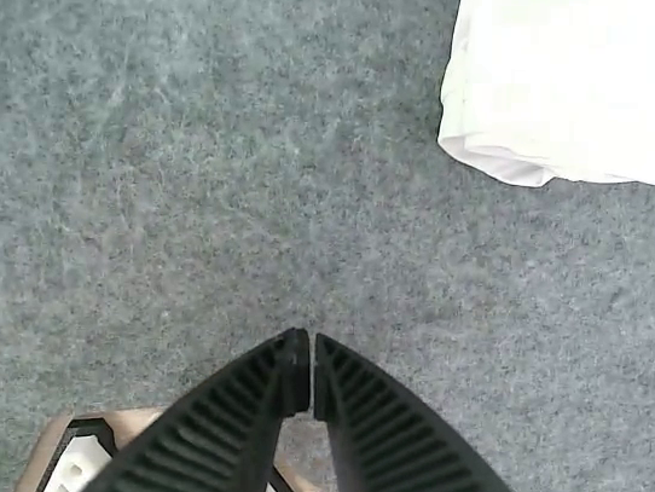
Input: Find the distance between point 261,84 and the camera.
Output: Roughly 8.8 inches from the viewpoint.
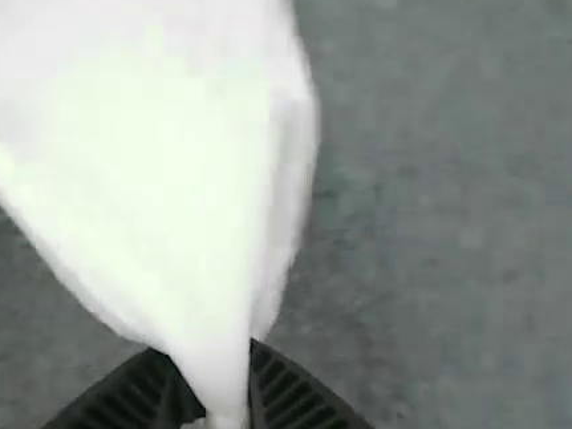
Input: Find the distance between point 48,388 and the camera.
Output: Roughly 10.0 inches from the viewpoint.
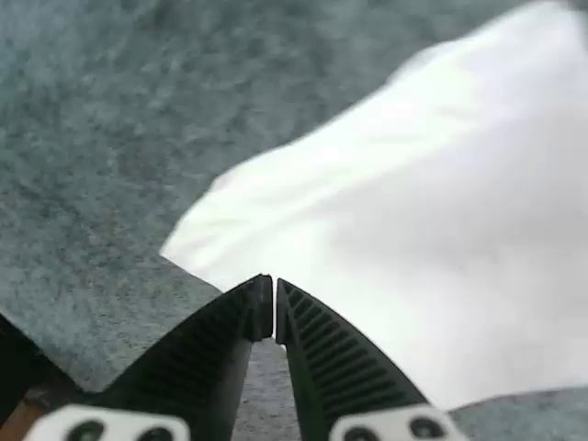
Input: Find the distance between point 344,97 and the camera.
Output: Roughly 6.0 inches from the viewpoint.
